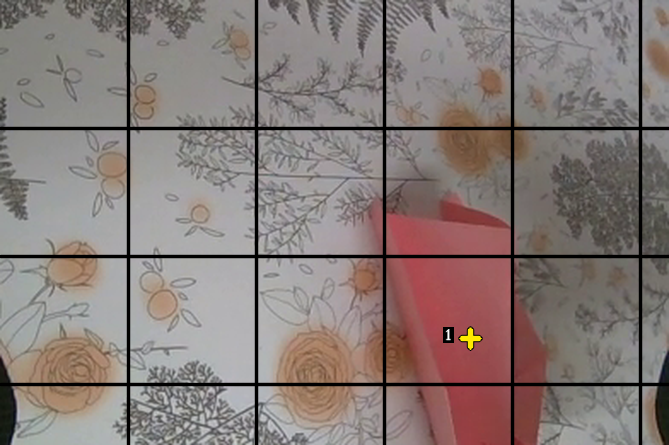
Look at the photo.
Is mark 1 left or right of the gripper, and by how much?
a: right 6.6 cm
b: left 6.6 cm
a: right 6.6 cm
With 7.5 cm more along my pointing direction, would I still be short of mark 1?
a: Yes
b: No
a: Yes
